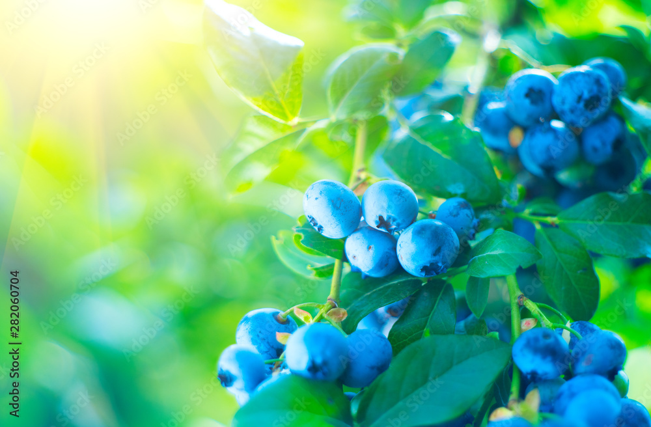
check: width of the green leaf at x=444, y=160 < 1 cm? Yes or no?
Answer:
no
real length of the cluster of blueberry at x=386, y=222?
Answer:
4 cm
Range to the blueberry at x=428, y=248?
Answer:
14 cm
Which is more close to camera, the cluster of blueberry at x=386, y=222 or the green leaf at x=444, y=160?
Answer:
the cluster of blueberry
